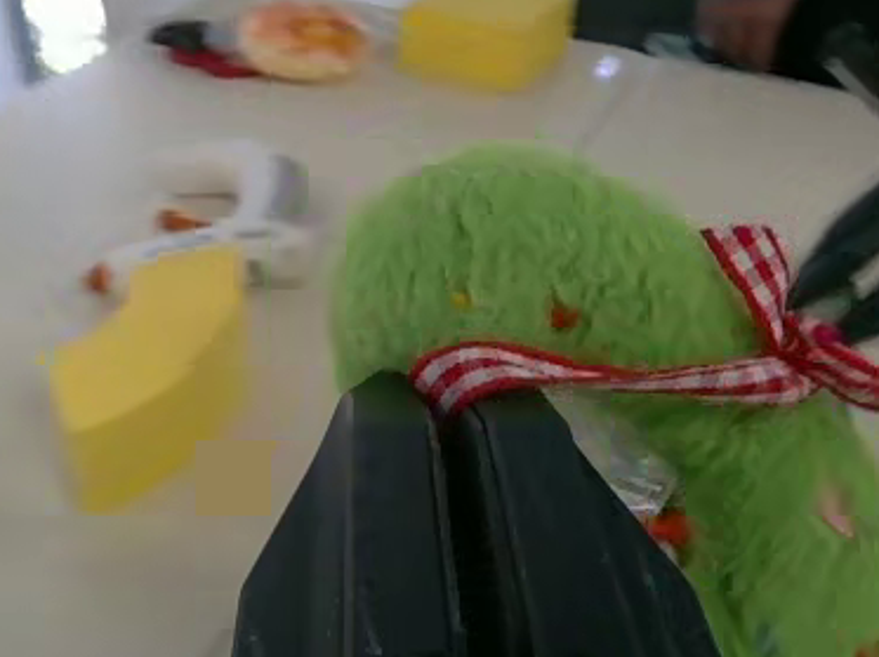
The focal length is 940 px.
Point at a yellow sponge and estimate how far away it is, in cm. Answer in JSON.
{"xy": [144, 387], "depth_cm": 35.8}
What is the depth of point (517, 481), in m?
0.075
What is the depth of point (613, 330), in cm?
10.8
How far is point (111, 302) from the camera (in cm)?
46.7
